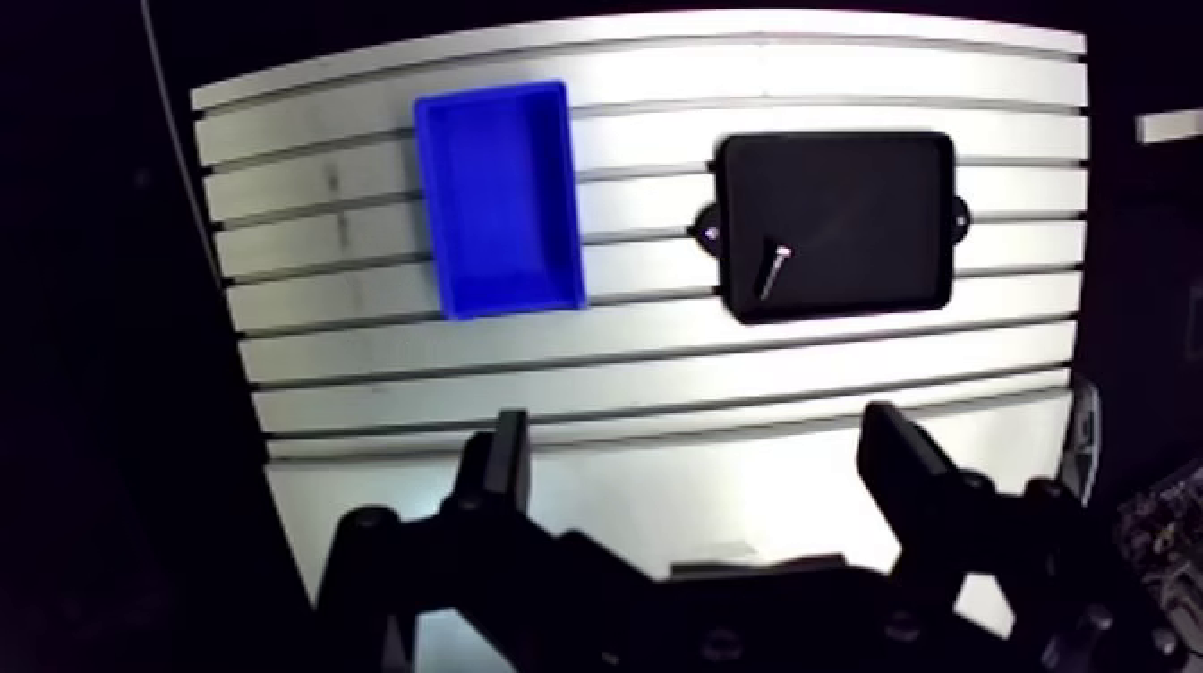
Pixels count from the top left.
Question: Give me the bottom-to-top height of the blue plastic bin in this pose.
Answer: 2.7 inches.

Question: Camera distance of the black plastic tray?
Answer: 20.6 inches.

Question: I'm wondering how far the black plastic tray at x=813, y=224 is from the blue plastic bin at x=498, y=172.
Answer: 9.9 inches.

